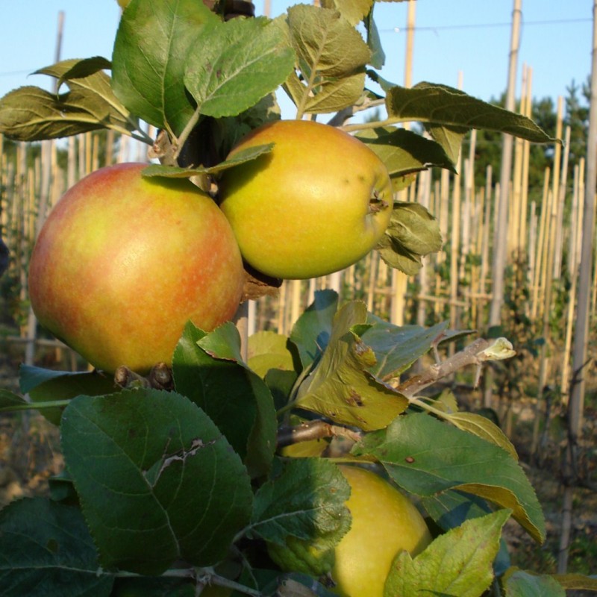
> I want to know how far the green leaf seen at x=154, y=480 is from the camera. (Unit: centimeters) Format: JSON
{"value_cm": 33.9}
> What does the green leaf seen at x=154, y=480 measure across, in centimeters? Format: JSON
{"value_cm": 5.6}
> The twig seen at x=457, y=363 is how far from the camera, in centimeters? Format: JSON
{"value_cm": 40.8}
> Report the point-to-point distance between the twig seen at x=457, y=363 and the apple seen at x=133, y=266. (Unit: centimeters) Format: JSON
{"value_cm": 13.5}
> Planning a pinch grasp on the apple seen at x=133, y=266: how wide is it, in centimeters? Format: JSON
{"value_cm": 8.2}
